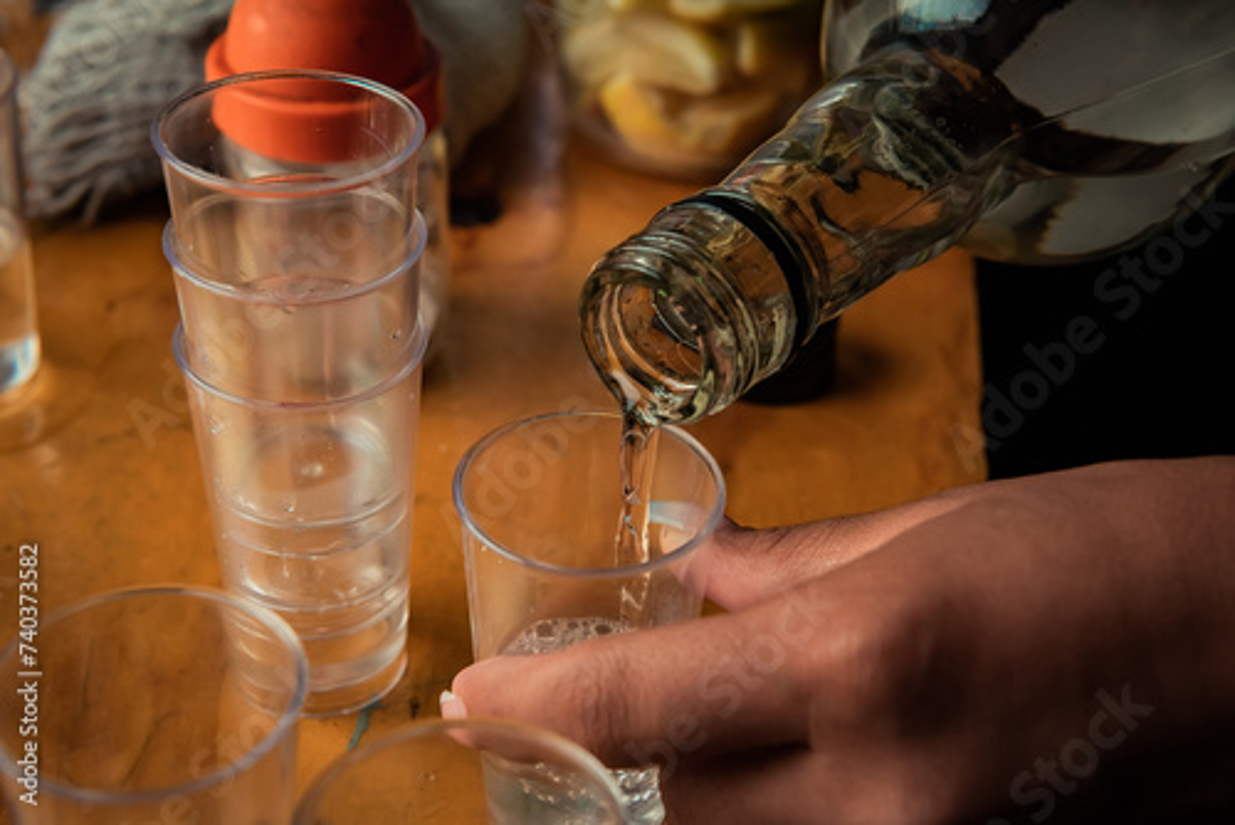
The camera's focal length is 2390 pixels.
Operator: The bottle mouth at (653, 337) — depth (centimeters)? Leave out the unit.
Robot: 39.7
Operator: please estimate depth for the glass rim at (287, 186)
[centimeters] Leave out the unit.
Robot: 38.7
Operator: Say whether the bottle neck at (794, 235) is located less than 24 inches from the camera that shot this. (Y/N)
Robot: Y
